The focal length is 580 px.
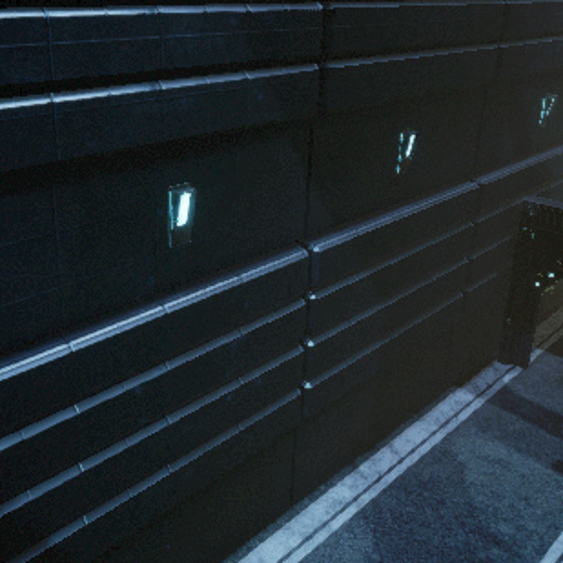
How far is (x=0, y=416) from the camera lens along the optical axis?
689cm

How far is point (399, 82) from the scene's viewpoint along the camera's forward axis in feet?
35.0

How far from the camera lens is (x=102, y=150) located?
6.58 meters

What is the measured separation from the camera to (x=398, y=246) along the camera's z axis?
12557 mm

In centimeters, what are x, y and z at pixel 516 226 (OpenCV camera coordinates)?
(629, -168, 1735)

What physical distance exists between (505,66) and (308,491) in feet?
33.6

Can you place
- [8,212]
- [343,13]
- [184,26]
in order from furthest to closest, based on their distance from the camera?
[343,13] > [184,26] > [8,212]

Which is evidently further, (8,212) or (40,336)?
(40,336)

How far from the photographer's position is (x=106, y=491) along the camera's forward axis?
8.69 m

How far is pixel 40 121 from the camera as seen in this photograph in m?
5.86

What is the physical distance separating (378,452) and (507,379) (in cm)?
514

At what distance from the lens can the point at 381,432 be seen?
15282 mm

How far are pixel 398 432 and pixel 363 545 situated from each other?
352cm

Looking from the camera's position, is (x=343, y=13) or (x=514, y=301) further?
(x=514, y=301)

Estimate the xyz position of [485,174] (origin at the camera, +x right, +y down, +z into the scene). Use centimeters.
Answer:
(489, -277, 1513)

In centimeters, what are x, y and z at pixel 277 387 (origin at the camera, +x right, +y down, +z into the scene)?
(-16, 179, 1102)

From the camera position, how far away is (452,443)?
51.1 ft

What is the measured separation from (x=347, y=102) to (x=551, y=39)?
26.6ft

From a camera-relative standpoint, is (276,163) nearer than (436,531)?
Yes

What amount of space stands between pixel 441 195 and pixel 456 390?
20.5 ft

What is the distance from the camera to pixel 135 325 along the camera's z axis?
799 centimetres

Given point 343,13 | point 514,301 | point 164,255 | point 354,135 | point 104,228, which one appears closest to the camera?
point 104,228

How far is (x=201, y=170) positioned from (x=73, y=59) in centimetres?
267
